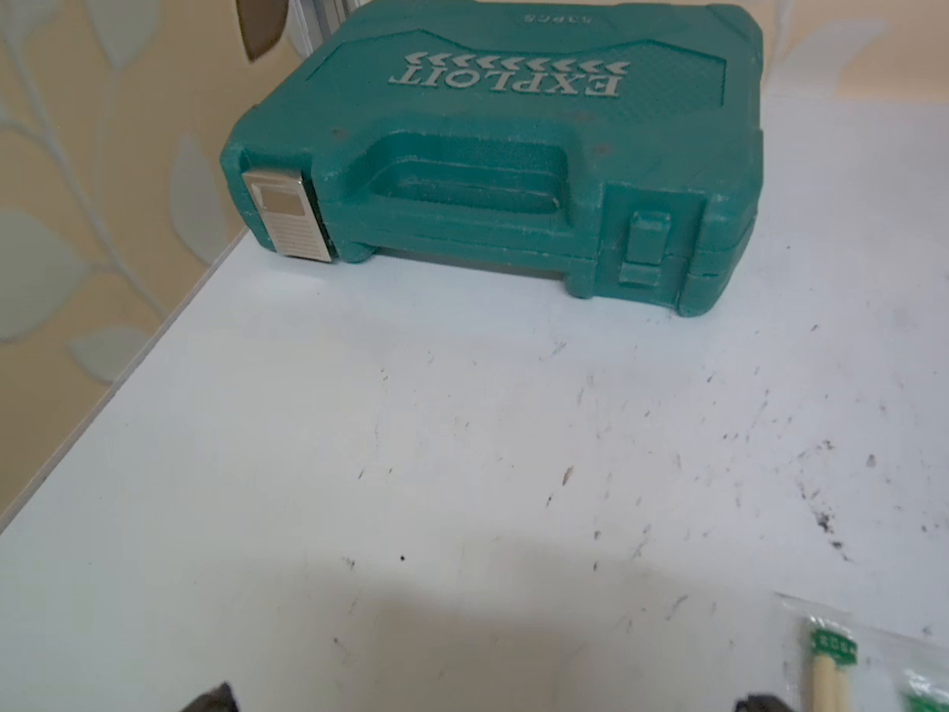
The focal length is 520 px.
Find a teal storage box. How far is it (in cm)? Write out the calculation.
Position in the image: (543, 137)
Opposite edges: (224, 150), (761, 161)
Size in the image = sqrt((761 - 224)^2 + (161 - 150)^2) = 537 px
Actual size ≈ 24.4 cm
Depth = focal length * actual size / size in the image = 520 * 24.4 / 537 = 23.6 cm
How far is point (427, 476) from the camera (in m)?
0.202
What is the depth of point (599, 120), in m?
0.229
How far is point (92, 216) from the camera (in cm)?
27.2
